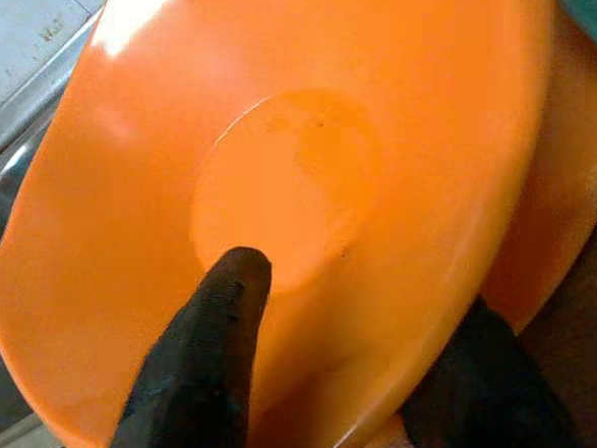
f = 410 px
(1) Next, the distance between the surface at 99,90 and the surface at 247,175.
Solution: 89 millimetres
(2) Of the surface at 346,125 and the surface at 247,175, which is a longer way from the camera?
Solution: the surface at 247,175
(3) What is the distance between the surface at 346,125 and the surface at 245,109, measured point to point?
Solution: 61 millimetres
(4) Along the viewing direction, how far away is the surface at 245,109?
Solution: 196 millimetres
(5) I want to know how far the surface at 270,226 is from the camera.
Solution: 164 millimetres
